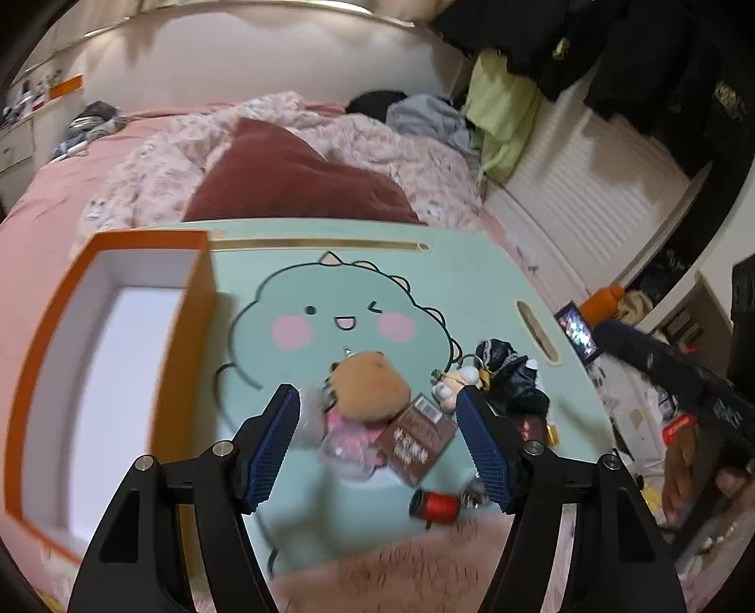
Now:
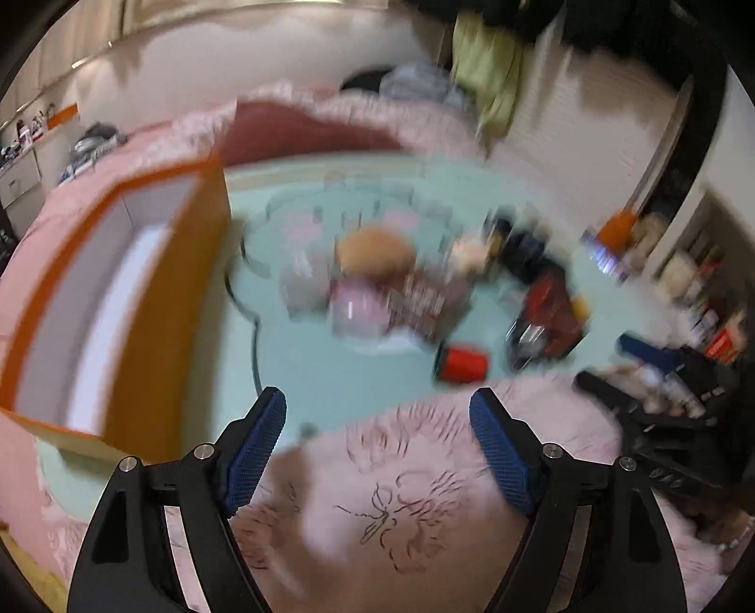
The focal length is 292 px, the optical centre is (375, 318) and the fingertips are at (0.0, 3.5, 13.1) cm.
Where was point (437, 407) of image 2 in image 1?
[411, 550]
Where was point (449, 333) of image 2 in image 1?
[429, 470]
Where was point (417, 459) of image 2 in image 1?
[393, 592]
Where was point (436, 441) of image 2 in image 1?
[409, 577]
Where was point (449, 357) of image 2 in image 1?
[427, 500]
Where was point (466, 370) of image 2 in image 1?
[440, 511]
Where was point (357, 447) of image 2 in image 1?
[346, 581]
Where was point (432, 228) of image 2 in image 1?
[428, 331]
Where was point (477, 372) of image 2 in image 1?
[450, 512]
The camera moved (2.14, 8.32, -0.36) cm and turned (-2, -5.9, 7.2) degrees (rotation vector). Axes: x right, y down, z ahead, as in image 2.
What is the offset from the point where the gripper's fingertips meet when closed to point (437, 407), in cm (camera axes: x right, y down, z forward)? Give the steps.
In image 1: (411, 550)
Lens distortion: too large to triangulate
Depth ≈ 13.4 cm
Right of the camera ≈ 3.0 cm
Down from the camera ≈ 4.3 cm
From the fingertips = (right, down, depth) − fingertips = (3.0, 4.3, 13.4) − (0.0, 3.5, 13.1) = (3.0, 0.8, 0.3) cm
Would the fingertips close on that exact spot? maybe
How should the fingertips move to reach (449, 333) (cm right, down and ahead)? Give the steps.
In image 1: (429, 470)
Lens distortion: too large to triangulate
Depth ≈ 18.6 cm
Right of the camera = (x − centre x) × depth ÷ focal length = (449 − 375) × 18.6 ÷ 292 = 4.7 cm
Down from the camera = (y − centre y) × depth ÷ focal length = (333 − 318) × 18.6 ÷ 292 = 1.0 cm
From the fingertips = (right, down, depth) − fingertips = (4.7, 1.0, 18.6) − (0.0, 3.5, 13.1) = (4.7, -2.5, 5.5) cm
Would the fingertips close on that exact spot? no
